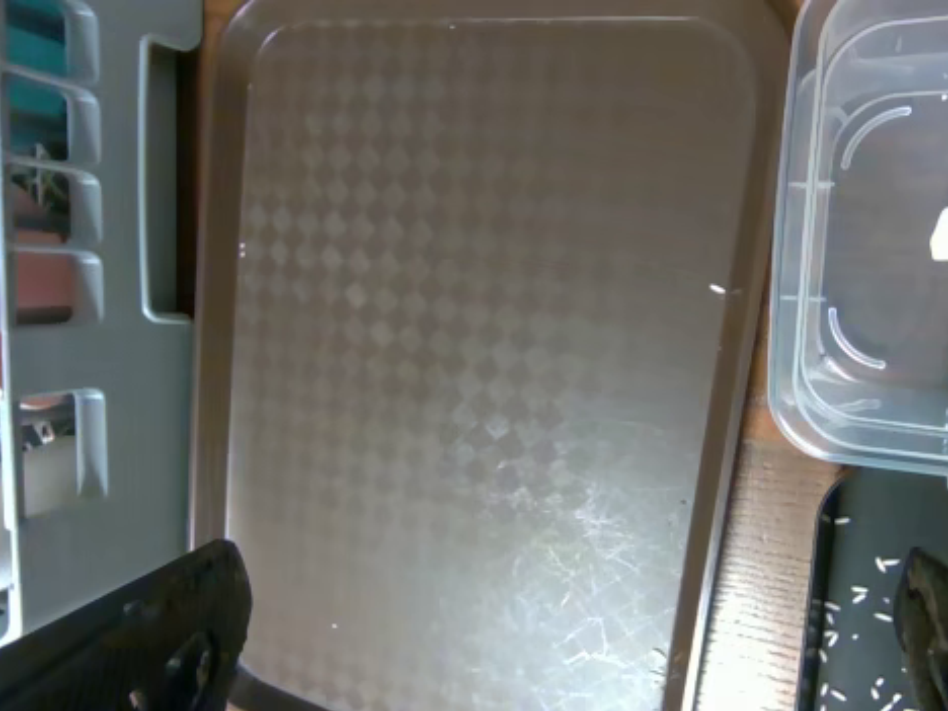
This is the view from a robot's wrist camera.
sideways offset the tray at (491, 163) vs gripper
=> Left: 4 centimetres.
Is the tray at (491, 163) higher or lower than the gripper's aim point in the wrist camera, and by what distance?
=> Up: 3 centimetres.
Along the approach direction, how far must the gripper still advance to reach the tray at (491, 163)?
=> 25 centimetres.
